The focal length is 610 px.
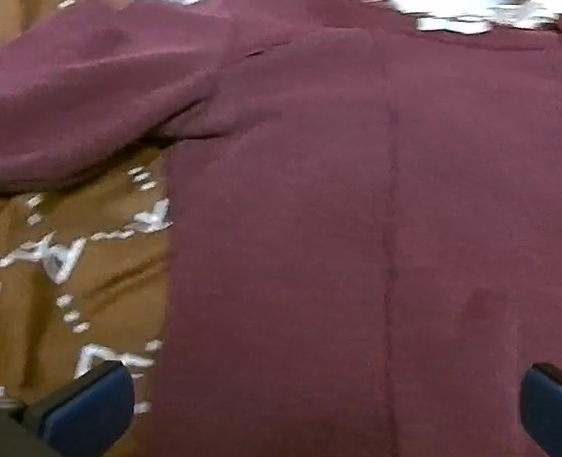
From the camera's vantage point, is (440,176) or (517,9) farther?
(517,9)

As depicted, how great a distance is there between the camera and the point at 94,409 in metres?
0.117

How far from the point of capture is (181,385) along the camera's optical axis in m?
0.255

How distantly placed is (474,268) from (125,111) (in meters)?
0.215

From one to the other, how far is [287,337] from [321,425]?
0.155 ft

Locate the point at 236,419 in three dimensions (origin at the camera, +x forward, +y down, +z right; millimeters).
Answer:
(248, 81, -20)

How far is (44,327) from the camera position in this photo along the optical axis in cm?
27.6

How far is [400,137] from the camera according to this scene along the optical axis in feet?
1.169

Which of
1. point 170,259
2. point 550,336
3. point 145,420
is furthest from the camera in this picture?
point 170,259

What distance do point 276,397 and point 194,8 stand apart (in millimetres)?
313

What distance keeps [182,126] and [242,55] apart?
0.066m

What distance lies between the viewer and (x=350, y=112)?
0.365 metres

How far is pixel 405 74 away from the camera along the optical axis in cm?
38.7

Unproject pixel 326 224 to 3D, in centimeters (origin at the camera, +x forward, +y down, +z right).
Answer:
(32.4, -0.2, 2.4)

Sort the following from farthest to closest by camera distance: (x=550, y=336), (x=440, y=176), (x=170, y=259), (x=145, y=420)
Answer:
(x=440, y=176) → (x=170, y=259) → (x=550, y=336) → (x=145, y=420)

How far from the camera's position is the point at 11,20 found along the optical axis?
36.4 cm

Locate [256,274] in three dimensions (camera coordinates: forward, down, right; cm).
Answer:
(30.1, 2.3, -1.2)

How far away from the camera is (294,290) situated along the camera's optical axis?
29.7cm

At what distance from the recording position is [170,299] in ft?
0.948

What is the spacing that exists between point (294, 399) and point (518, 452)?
0.102 m

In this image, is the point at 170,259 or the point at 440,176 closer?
the point at 170,259

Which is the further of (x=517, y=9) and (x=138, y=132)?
(x=517, y=9)

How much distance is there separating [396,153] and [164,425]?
20.6 cm
